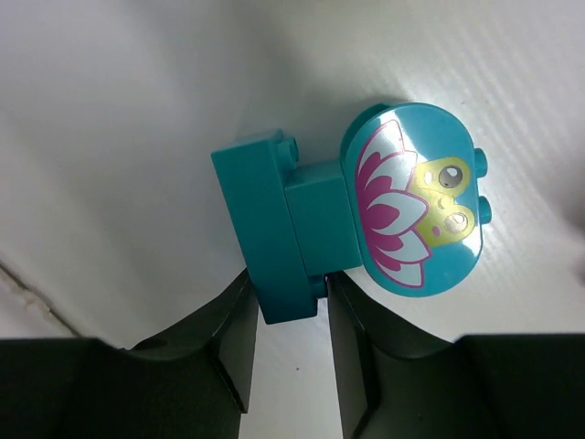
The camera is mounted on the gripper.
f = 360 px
less depth (the surface at (125, 133) vs the surface at (356, 361)) ... The surface at (356, 361)
closer: the surface at (58, 202) or the surface at (303, 178) ... The surface at (303, 178)
the surface at (339, 22) camera distance ... 12.2 cm
the surface at (335, 289) depth value ... 12.4 cm
depth of the surface at (471, 225) ... 11.3 cm
